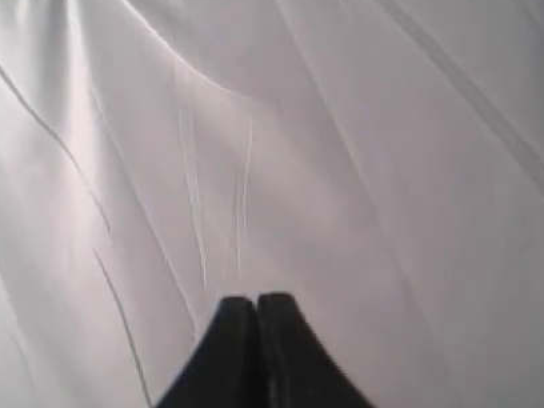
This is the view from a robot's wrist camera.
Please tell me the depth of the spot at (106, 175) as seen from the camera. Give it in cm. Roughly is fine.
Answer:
Roughly 89 cm from the viewpoint.
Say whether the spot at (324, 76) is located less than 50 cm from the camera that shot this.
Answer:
Nope
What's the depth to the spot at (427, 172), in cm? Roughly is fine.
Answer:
It's about 79 cm away.
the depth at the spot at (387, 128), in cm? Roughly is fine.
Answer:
Somewhere near 80 cm.
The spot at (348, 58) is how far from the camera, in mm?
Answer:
Somewhere near 810 mm.
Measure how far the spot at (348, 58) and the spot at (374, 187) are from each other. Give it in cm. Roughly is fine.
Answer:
Around 16 cm.
